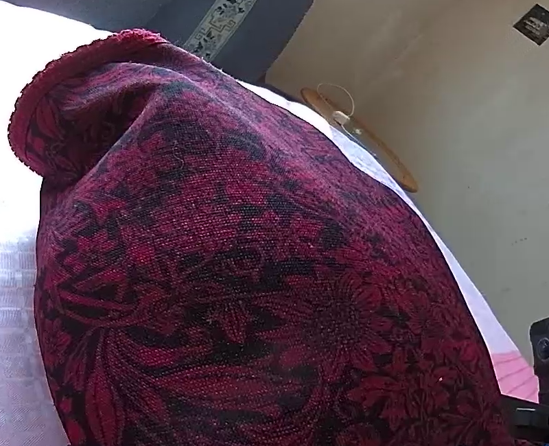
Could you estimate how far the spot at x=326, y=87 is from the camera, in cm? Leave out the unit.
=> 168.3
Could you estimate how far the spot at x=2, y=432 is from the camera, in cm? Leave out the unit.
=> 10.6
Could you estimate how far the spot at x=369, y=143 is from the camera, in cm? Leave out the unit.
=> 147.7
